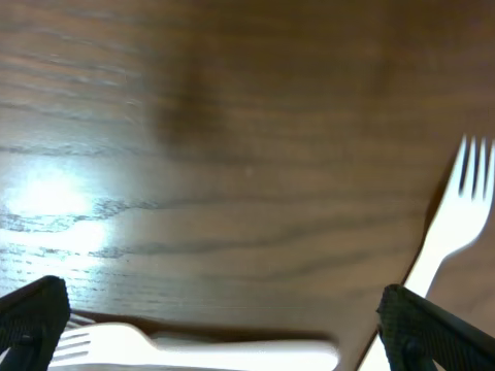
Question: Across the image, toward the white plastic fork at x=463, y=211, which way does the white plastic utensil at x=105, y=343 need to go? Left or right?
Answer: Right.

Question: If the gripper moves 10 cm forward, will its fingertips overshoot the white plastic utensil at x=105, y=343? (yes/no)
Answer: Yes.

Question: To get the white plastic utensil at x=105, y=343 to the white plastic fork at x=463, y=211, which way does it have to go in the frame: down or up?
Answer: Up.

